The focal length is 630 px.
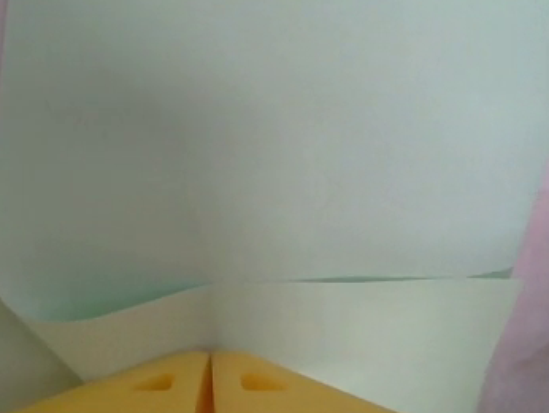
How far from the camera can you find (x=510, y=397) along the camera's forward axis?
0.144 metres

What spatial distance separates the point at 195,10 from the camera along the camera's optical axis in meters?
0.073

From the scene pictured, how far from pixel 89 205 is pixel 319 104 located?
3.5cm

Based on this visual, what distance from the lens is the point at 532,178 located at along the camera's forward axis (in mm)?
120

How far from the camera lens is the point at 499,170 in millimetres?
115

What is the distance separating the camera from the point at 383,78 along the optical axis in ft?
0.304

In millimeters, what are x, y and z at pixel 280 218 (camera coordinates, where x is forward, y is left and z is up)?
(92, -1, -2)

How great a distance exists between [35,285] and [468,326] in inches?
3.30

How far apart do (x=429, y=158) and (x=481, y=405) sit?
0.206ft

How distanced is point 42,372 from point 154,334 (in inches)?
0.61

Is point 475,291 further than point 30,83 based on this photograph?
Yes

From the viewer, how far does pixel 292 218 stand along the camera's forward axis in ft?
0.305

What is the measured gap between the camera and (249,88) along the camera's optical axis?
0.081 meters

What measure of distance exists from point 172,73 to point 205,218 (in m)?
0.021

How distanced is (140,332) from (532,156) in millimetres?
77

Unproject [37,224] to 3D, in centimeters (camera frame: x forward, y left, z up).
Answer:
(7.3, 2.8, -0.2)

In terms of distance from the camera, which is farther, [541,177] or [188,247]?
[541,177]

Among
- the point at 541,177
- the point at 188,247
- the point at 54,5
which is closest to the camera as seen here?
the point at 54,5

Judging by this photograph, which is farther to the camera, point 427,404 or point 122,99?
point 427,404

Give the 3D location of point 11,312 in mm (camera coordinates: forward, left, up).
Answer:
(75, 32, -13)

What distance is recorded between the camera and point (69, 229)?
0.246 ft

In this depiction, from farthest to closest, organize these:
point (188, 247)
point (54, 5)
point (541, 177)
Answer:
1. point (541, 177)
2. point (188, 247)
3. point (54, 5)

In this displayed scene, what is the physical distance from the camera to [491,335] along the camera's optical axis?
13.1cm
